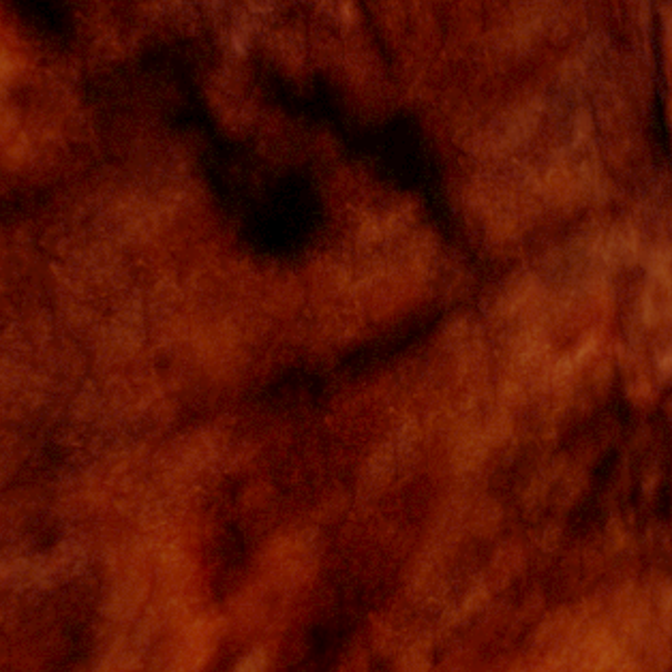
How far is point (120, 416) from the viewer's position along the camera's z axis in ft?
4.64

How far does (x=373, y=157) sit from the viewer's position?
169 centimetres

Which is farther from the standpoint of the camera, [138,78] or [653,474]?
[653,474]

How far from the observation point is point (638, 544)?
74.7 inches

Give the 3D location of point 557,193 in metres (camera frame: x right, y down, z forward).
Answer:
(0.59, -0.36, 1.87)

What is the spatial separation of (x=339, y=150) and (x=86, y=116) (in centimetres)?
53

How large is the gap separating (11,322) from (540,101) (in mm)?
1377

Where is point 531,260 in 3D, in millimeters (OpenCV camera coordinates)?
(512, -183, 1815)

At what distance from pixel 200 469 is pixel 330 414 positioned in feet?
1.05

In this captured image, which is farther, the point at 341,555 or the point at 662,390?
the point at 662,390

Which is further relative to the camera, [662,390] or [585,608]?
[662,390]

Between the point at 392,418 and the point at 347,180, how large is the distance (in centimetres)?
55

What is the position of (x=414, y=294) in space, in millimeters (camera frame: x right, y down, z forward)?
(192, -87, 1683)

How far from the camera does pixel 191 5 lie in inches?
62.8

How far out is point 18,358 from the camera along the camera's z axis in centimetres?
137

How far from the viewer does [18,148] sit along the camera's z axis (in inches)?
56.4

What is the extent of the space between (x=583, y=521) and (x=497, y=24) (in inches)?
50.7

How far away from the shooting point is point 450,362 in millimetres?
1693

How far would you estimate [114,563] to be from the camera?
53.7 inches

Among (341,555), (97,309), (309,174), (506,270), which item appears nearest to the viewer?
(97,309)

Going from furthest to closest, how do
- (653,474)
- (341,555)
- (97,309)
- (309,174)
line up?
(653,474) → (309,174) → (341,555) → (97,309)

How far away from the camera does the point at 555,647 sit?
1.69 metres

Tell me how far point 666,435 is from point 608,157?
34.1 inches
